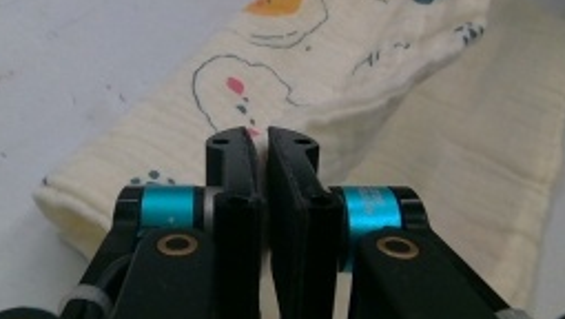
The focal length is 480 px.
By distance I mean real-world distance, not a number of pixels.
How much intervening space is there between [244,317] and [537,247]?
0.539ft

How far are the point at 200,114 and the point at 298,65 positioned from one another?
2.32 inches

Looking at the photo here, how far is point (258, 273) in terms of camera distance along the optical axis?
0.08 m

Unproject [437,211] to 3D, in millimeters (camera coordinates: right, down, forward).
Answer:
(61, 21, 206)

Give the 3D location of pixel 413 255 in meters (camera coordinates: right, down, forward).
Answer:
(0.018, 0.014, 0.072)

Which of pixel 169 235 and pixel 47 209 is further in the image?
pixel 47 209

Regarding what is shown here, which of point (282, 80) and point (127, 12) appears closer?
point (282, 80)

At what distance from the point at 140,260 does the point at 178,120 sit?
13.5 cm

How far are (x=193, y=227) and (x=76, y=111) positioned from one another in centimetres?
13.8

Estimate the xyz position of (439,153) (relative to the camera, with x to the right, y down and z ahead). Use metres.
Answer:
(0.069, -0.003, 0.227)

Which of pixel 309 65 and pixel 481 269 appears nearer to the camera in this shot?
pixel 481 269

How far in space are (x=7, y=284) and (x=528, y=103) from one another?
0.25 metres

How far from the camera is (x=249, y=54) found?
0.23 metres

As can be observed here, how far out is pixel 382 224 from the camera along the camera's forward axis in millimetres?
83

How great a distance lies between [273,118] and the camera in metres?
0.21

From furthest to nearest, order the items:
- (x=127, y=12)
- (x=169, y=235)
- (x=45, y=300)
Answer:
(x=127, y=12) → (x=45, y=300) → (x=169, y=235)

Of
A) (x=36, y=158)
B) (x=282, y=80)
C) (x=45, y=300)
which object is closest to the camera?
(x=45, y=300)

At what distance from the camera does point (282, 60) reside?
0.761ft

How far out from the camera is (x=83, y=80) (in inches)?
8.14

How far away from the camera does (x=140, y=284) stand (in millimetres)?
61

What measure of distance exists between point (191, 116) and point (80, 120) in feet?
0.15

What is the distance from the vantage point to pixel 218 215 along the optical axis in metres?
0.08

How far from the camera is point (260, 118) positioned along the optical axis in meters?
0.21
